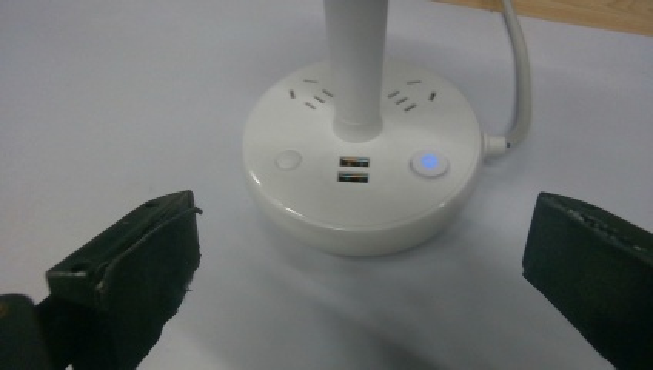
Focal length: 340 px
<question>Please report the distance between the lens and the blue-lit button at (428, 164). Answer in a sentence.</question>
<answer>As far as I can tell, the blue-lit button at (428, 164) is 15 centimetres from the camera.</answer>
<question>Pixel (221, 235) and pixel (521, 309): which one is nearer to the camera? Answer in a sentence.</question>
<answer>Out of pixel (221, 235) and pixel (521, 309), closest to the camera is pixel (521, 309).</answer>
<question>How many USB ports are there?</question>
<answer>Two.</answer>
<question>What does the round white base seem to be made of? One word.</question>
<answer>Plastic</answer>
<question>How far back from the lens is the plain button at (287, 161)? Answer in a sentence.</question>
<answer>The picture puts the plain button at (287, 161) at a depth of 16 centimetres.</answer>
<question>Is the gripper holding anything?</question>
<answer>No, the gripper's jaws are open and empty.</answer>
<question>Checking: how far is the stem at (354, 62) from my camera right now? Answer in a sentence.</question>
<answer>The distance between the camera and the stem at (354, 62) comes out to 13 centimetres.</answer>
